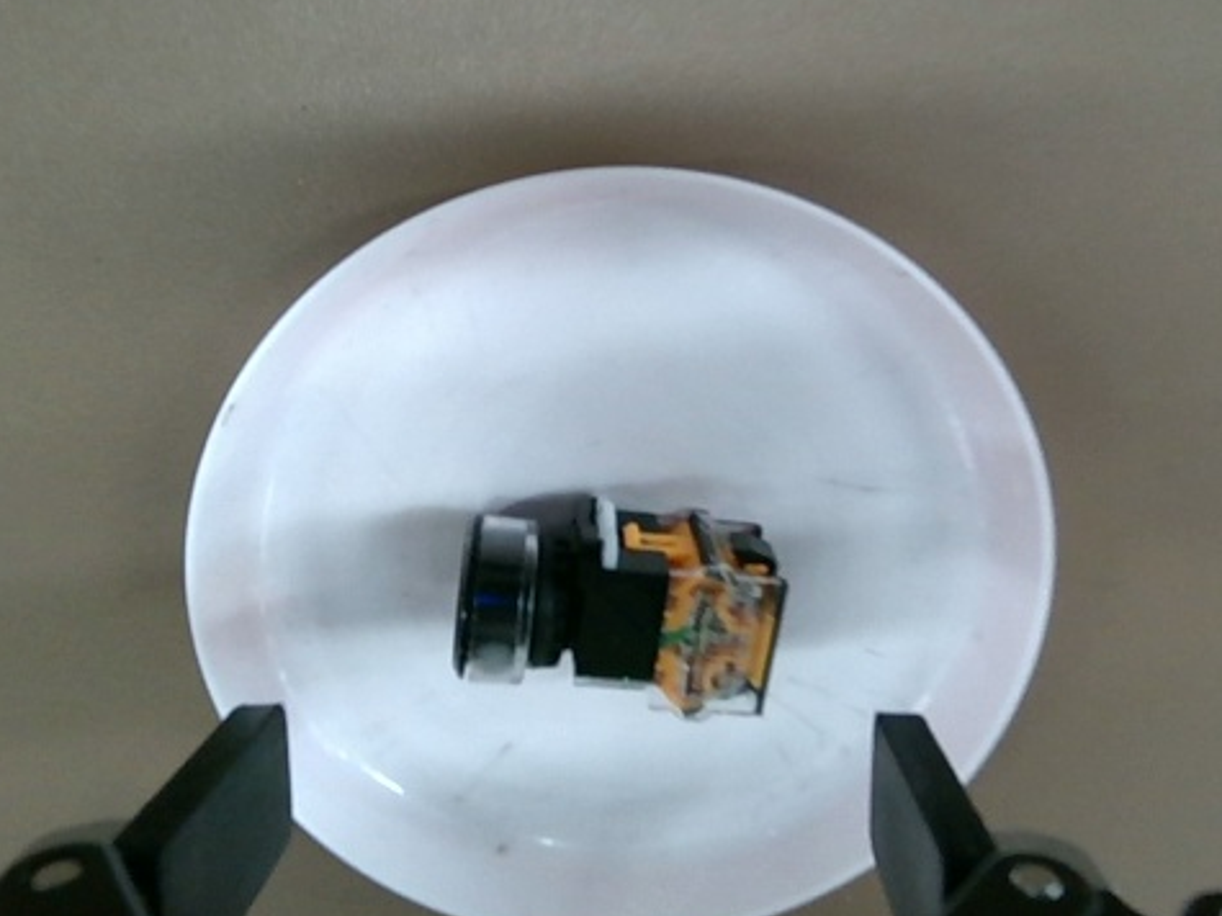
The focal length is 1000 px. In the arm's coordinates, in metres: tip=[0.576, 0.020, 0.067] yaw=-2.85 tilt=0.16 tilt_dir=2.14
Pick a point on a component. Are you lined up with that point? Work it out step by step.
Component: pixel (667, 600)
Going straight down, the gripper lands at: (590, 622)
Gap right in the image ≈ 0.015 m
Gap up in the image ≈ 0.003 m
Image right, in the arm's axes = (cos(yaw), sin(yaw)) = (cos(-2.85), sin(-2.85)) = (-0.958, -0.287)
Image up, in the arm's axes = (-sin(yaw), cos(yaw)) = (0.287, -0.958)
Move = gap right * image right + gap up * image up = 0.015 * (-0.958, -0.287) + 0.003 * (0.287, -0.958) = (-0.014, -0.007) m
Target = tip + move = (0.576, 0.020) + (-0.014, -0.007) = (0.562, 0.013) m
Distance to move = sqrt((-0.014)^2 + (-0.007)^2) = 0.016 m
Lined up (within 0.02 m)? 0.016 < 0.02, so yes
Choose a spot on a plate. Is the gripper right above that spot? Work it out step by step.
Plate: pixel (652, 338)
Going straight down, the gripper lands at: (590, 622)
Gap right in the image ≈ 0.014 m
Gap up in the image ≈ 0.052 m
Image right, in the arm's axes = (cos(yaw), sin(yaw)) = (cos(-2.85), sin(-2.85)) = (-0.958, -0.287)
Image up, in the arm's axes = (-sin(yaw), cos(yaw)) = (0.287, -0.958)
Move = gap right * image right + gap up * image up = 0.014 * (-0.958, -0.287) + 0.052 * (0.287, -0.958) = (0.002, -0.054) m
Target = tip + move = (0.576, 0.020) + (0.002, -0.054) = (0.578, -0.034) m
Distance to move = sqrt(0.002^2 + (-0.054)^2) = 0.054 m
Lined up (within 0.02 m)? 0.054 >= 0.02, so no
